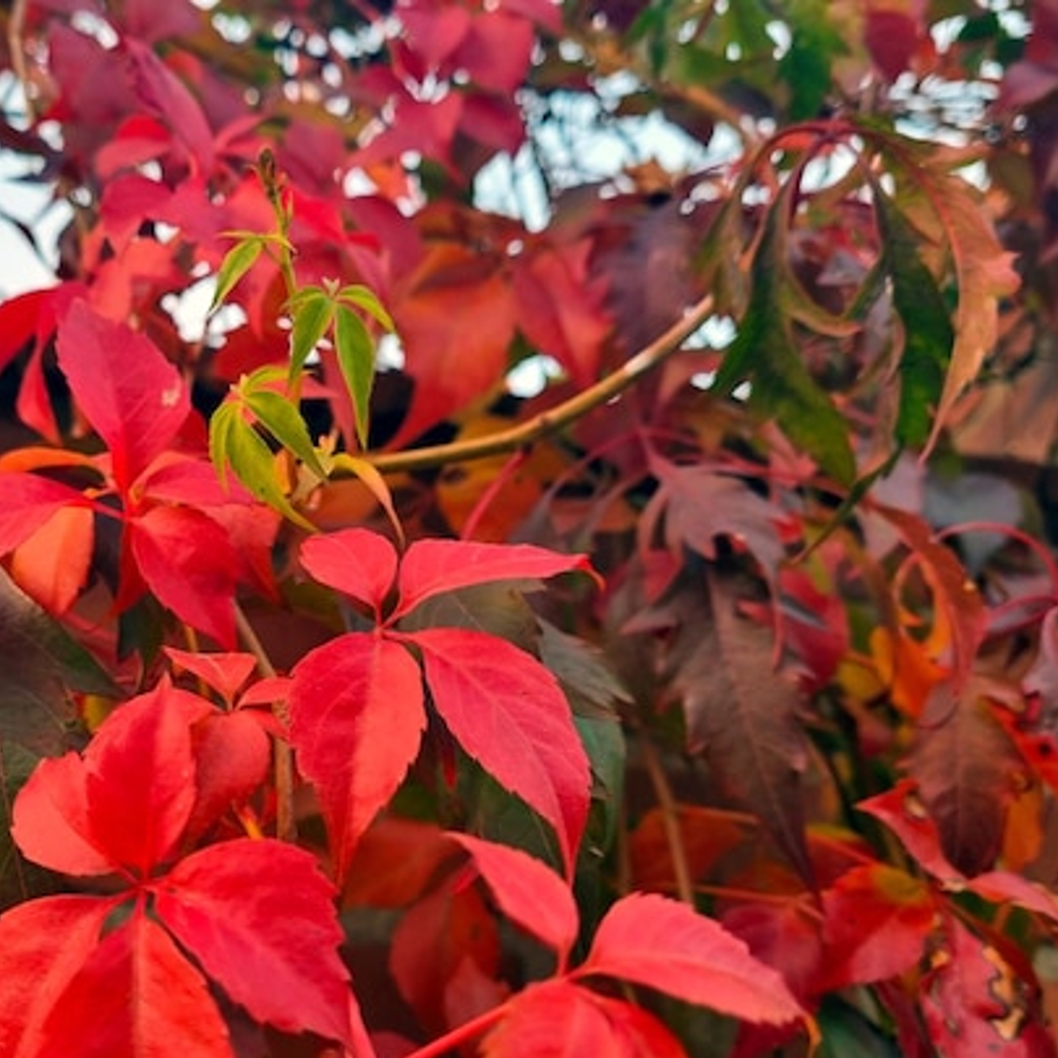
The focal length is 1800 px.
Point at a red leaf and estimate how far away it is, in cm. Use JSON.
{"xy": [356, 730], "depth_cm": 44.9}
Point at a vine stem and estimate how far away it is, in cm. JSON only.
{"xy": [555, 414], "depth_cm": 65.1}
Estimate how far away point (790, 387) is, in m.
0.615
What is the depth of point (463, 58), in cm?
80.1
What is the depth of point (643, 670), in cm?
69.6
